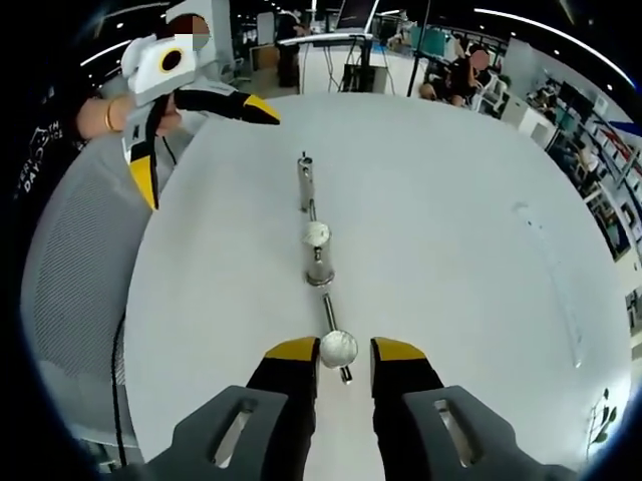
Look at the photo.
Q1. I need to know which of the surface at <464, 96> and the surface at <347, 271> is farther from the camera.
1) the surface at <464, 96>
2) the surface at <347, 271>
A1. 1) the surface at <464, 96>

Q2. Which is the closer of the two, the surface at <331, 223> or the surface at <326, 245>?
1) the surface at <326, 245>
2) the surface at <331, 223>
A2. 1) the surface at <326, 245>

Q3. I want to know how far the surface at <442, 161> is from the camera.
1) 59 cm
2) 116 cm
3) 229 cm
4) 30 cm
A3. 4) 30 cm

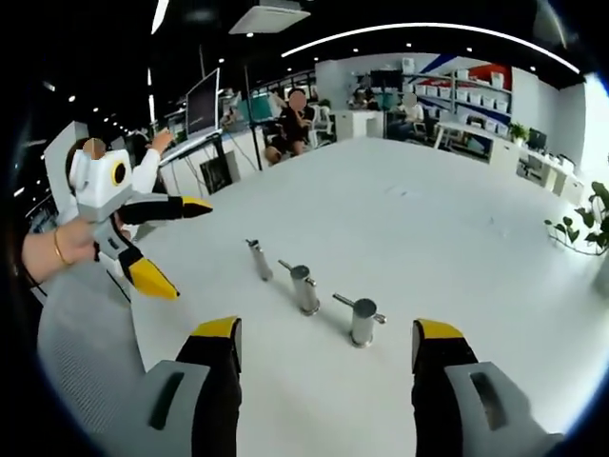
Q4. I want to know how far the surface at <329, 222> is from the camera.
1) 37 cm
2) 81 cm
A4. 1) 37 cm

